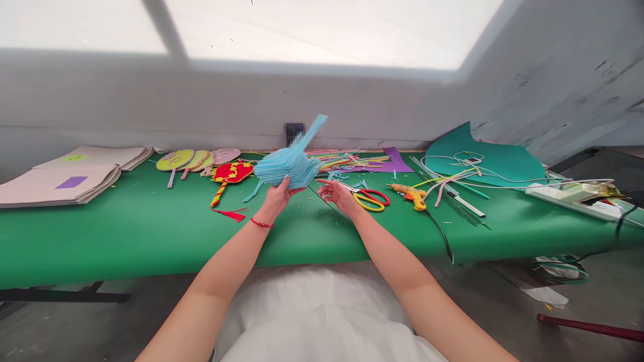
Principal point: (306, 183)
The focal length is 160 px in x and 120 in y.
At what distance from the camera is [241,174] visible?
56.4cm

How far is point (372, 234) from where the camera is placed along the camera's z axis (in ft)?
1.147

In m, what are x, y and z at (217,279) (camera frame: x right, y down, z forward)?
(-0.156, 0.223, 0.276)

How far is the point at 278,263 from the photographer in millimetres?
402

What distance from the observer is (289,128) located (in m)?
0.641

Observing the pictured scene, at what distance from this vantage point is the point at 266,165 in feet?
1.268

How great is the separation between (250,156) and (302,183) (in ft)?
1.352

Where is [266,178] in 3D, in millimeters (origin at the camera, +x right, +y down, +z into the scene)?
(-97, -14, 377)

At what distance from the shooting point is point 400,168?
0.657 meters

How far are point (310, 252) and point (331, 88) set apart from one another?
72.9 centimetres

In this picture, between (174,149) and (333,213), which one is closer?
(333,213)

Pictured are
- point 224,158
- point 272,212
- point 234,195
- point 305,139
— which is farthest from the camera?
point 224,158

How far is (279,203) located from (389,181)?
430mm

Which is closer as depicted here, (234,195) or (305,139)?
(305,139)

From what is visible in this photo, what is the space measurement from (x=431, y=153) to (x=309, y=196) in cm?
70.6

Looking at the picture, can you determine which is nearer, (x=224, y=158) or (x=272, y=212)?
(x=272, y=212)

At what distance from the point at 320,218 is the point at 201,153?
0.579 m

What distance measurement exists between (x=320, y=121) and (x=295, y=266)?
500 mm

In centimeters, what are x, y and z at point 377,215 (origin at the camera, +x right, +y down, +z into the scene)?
(20.3, 12.5, 45.6)

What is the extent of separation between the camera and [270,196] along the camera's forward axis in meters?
0.366

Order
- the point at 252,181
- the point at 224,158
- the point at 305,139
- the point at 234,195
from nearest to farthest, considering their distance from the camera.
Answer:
the point at 305,139 → the point at 234,195 → the point at 252,181 → the point at 224,158

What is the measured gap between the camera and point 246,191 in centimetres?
52.0

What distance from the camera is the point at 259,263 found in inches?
16.24
